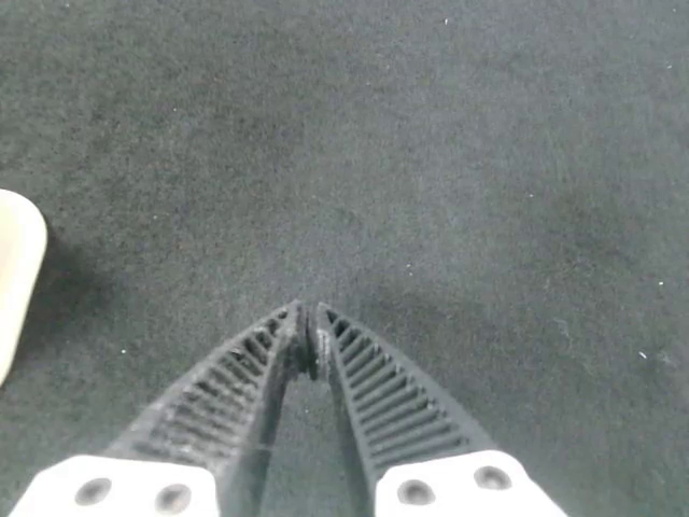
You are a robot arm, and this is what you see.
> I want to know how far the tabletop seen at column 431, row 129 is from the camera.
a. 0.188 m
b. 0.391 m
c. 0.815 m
a. 0.188 m
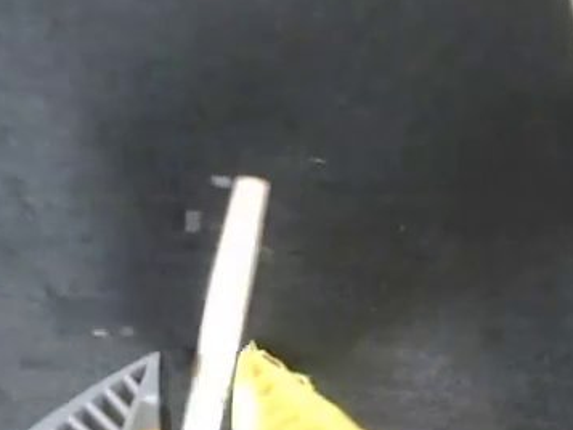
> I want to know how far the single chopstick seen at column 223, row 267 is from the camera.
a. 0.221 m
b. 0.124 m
b. 0.124 m
